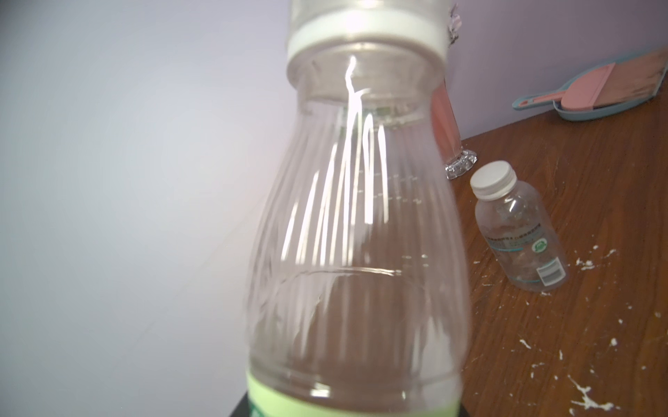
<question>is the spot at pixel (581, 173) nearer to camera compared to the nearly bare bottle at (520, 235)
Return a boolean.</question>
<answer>False</answer>
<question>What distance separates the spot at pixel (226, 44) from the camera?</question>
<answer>About 0.515 m.</answer>
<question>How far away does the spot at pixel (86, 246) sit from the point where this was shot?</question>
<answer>About 0.427 m.</answer>
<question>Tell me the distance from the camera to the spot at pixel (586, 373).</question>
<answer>About 0.226 m.</answer>
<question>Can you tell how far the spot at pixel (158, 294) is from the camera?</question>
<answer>About 0.482 m.</answer>
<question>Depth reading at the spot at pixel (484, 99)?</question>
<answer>About 0.588 m.</answer>
